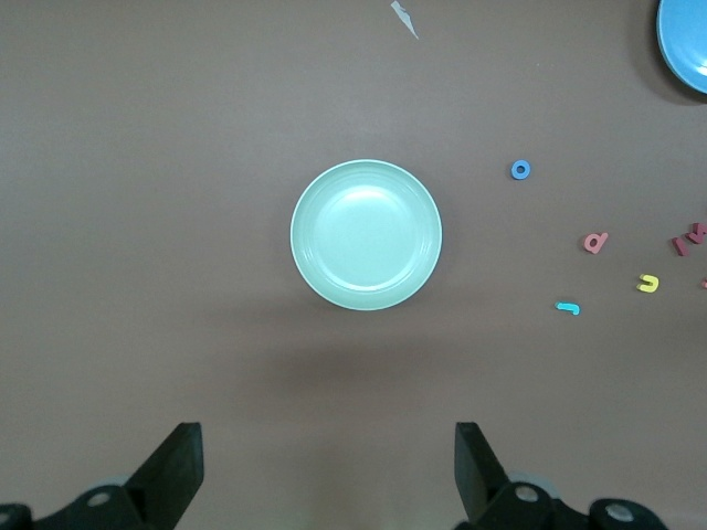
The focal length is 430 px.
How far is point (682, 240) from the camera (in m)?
0.593
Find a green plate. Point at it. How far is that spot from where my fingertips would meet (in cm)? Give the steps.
Where the fingertips would meet: pixel (330, 431), depth ~ 16.4 cm
Green plate: pixel (367, 225), depth ~ 57.9 cm
Forward = object depth - fingertip depth = 57.9 - 16.4 = 41.5 cm
Right of the fingertips ~ 2.4 cm
Down from the fingertips ~ -12.2 cm
Total distance = sqrt(forward**2 + right**2 + down**2) = sqrt(41.5**2 + 2.4**2 + (-12.2)**2) = 43.3 cm
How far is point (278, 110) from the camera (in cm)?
55.8
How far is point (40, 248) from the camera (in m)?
0.582
